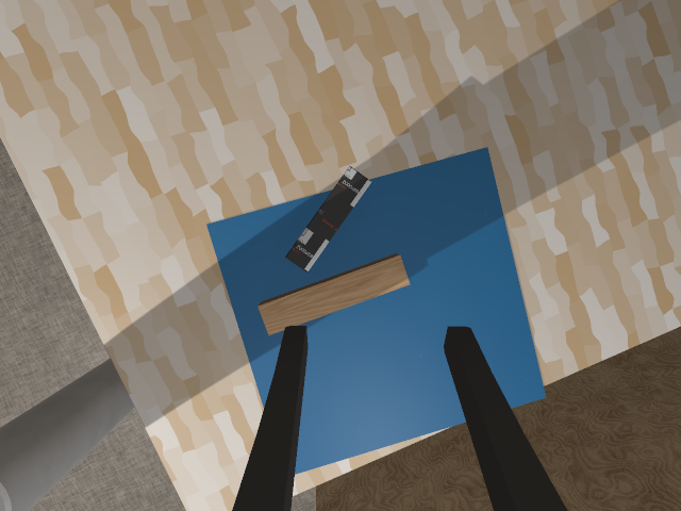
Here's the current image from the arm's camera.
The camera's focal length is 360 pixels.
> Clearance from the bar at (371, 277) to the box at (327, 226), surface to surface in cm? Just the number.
2.3
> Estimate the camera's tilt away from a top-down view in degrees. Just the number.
6
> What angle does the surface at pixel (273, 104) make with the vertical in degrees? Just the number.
90
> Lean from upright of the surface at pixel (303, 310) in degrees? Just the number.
90
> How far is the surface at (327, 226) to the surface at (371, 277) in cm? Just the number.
10.7
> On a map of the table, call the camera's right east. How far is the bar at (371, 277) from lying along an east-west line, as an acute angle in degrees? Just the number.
19
